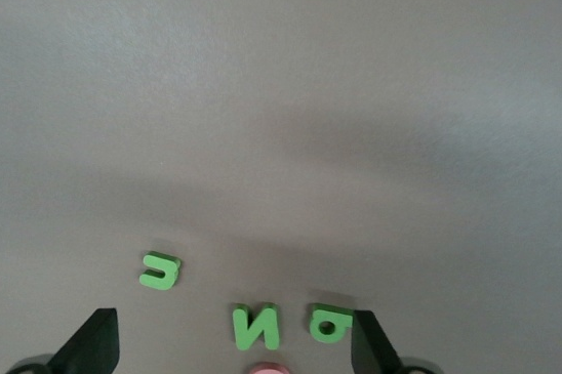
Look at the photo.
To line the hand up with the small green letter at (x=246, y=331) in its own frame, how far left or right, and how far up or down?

1 mm to the right / 51 mm down

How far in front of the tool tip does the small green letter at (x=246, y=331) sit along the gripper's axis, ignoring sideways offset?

107 mm

